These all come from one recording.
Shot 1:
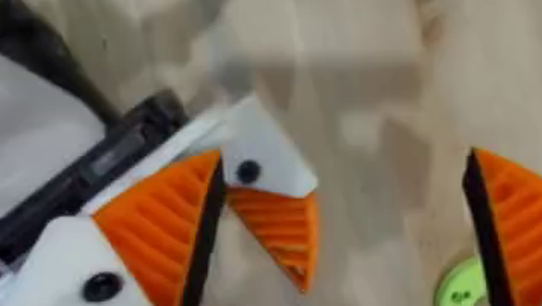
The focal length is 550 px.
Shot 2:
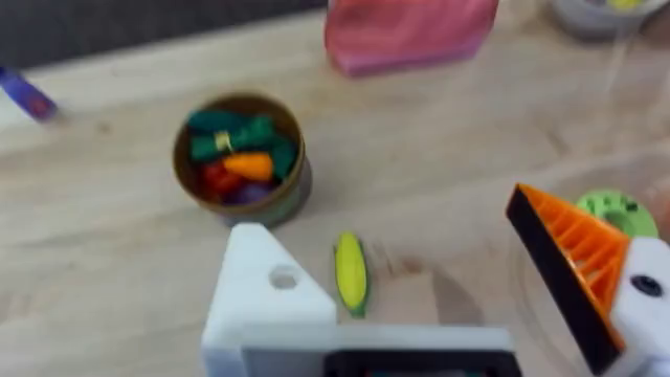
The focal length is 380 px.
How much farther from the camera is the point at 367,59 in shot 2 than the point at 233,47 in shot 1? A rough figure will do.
0.13 m

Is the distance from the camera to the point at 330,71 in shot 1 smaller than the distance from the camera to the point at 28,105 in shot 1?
no

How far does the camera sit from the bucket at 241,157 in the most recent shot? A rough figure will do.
0.45 m

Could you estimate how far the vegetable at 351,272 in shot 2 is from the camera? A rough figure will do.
0.43 m

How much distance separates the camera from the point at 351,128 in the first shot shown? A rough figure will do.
0.43 m

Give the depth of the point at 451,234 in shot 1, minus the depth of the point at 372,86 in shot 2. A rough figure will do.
-0.15 m

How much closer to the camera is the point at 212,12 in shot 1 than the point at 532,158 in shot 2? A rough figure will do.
0.10 m

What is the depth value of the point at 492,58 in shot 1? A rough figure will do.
0.42 m

